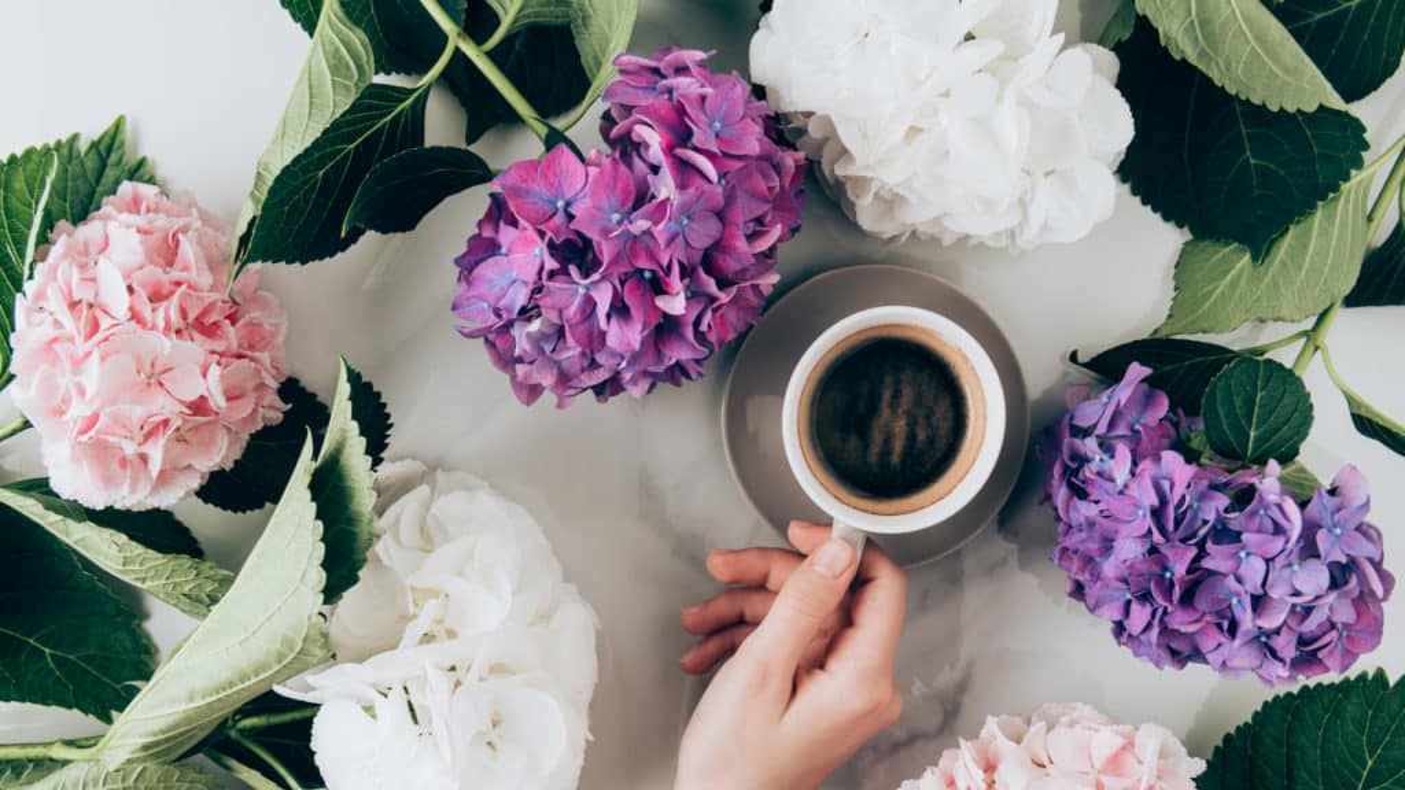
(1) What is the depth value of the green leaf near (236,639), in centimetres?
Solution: 51.2 cm
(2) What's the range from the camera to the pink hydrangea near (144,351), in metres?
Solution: 0.558 m
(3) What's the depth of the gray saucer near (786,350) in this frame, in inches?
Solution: 25.6 in
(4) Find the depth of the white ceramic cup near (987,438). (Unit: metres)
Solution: 0.601 m
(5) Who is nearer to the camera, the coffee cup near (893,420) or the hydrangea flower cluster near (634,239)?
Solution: the hydrangea flower cluster
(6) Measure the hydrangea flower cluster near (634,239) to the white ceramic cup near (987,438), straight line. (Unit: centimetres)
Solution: 19.7 cm
